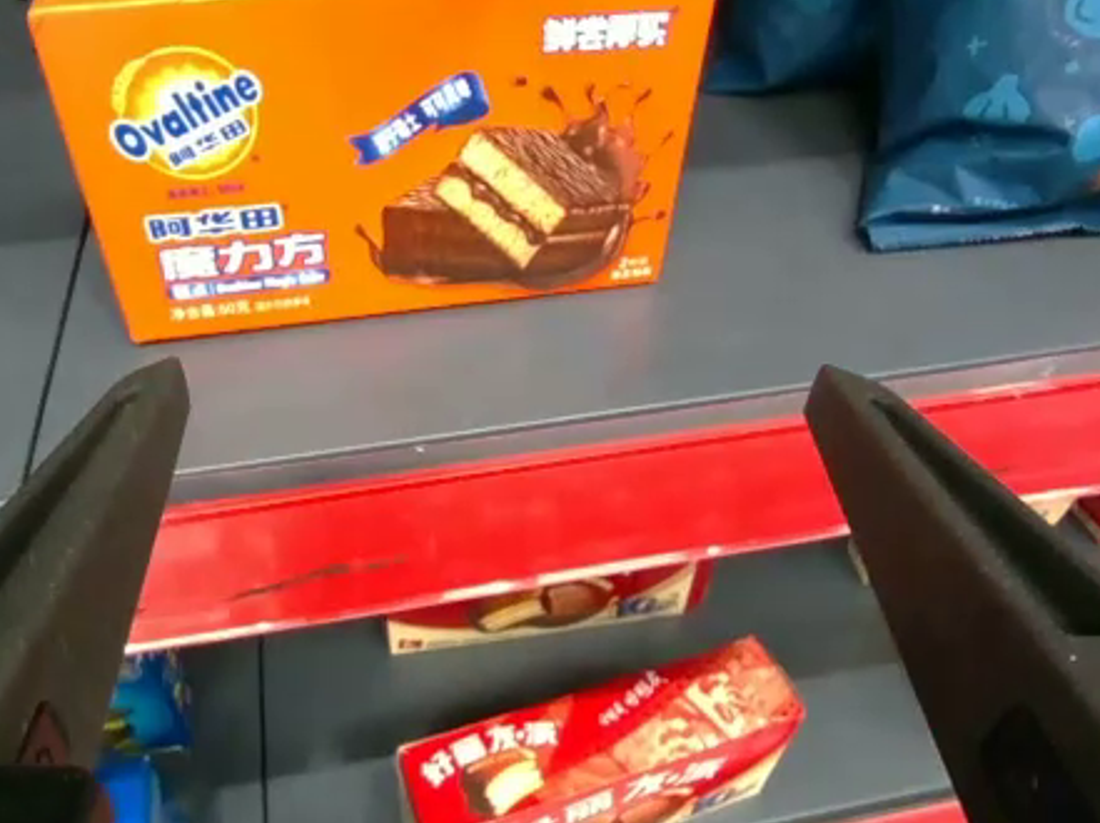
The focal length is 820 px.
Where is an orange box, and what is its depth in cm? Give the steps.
Pixel: (375, 140)
Edges: (73, 153), (682, 153)
Span in pixels = 682 - 73 = 609 px
Actual span ≈ 17.4 cm
Distance = focal length × actual span / span in pixels = 820 × 17.4 / 609 = 23.4 cm
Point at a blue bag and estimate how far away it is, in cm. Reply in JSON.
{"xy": [1048, 91], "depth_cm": 26.3}
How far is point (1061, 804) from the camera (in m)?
0.071
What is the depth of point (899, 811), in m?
0.549
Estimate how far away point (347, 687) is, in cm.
61.5
